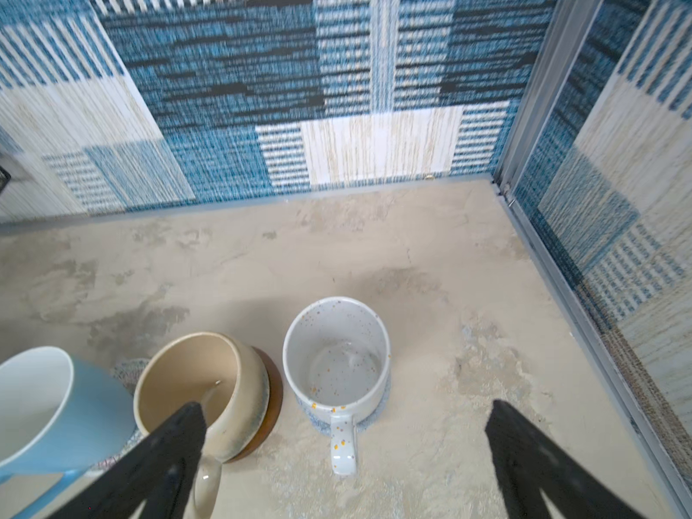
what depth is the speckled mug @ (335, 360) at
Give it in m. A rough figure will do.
approx. 0.33 metres
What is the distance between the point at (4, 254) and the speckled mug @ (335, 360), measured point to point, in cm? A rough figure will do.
approx. 57 centimetres
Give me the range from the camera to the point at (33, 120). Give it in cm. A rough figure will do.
approx. 41 centimetres
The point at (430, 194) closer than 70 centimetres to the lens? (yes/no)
yes
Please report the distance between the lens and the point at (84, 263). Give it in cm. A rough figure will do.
approx. 45 centimetres
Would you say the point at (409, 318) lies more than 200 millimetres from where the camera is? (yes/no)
yes
